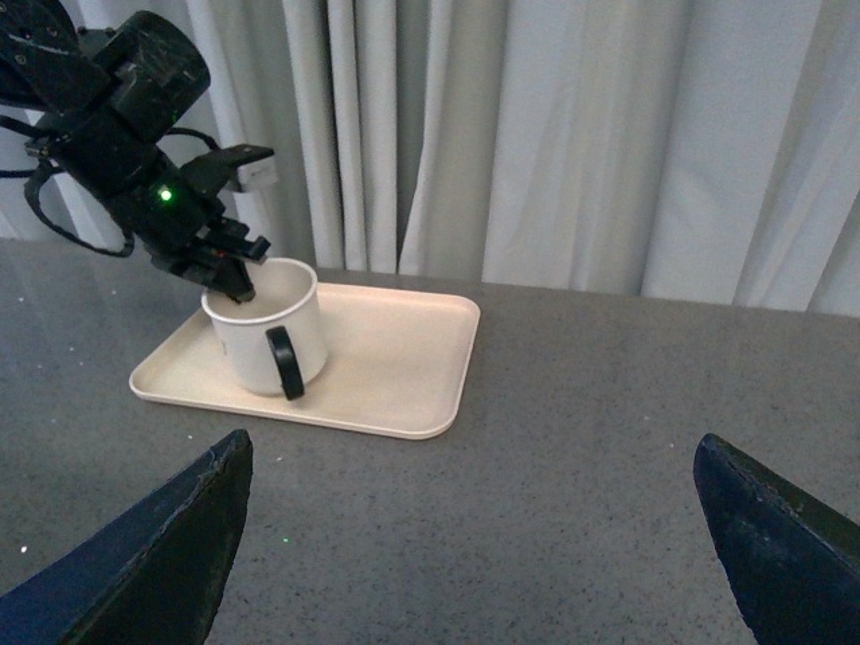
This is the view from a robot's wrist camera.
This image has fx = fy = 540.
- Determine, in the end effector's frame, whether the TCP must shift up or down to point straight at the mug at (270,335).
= down
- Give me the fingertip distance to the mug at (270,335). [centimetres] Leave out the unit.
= 35.4
